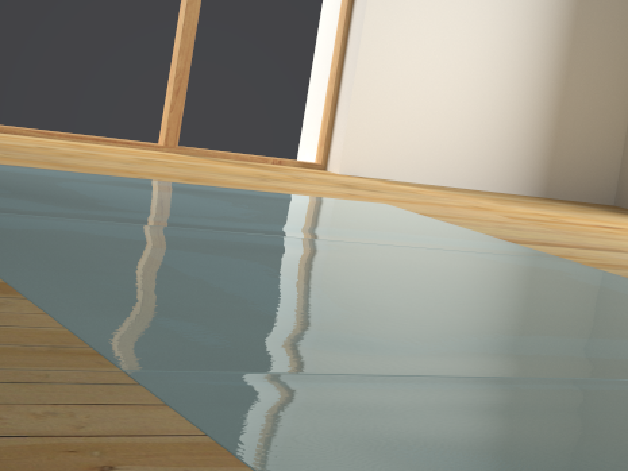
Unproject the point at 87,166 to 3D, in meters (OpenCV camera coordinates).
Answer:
(-0.92, -0.27, 4.78)

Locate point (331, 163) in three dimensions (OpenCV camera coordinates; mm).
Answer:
(95, -395, 6617)

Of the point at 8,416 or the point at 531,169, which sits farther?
the point at 531,169

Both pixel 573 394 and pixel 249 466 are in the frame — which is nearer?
pixel 249 466

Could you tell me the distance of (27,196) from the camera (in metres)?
3.66

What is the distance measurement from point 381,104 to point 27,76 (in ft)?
6.58

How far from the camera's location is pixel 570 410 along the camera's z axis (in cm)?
221

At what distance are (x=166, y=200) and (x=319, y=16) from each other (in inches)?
103

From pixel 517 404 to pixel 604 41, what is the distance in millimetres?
5632

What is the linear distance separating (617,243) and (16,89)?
2.84 m

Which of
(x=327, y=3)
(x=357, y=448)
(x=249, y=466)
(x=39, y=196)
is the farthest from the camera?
(x=327, y=3)

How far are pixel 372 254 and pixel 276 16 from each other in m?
2.89

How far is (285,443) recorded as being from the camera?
1.72 m

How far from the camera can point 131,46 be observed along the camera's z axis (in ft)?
19.4

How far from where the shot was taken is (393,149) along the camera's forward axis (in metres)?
6.73

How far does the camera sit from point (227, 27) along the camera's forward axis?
6.17m

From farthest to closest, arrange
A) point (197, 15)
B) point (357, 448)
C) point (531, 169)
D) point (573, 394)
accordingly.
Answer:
point (531, 169) > point (197, 15) > point (573, 394) > point (357, 448)

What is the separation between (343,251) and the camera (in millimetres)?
3669

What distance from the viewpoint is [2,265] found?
256cm

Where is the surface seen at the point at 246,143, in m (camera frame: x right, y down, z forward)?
(-0.36, -0.49, 6.38)

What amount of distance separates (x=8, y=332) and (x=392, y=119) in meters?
4.82

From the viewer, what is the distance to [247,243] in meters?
3.49

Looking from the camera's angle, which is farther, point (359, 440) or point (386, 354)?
point (386, 354)
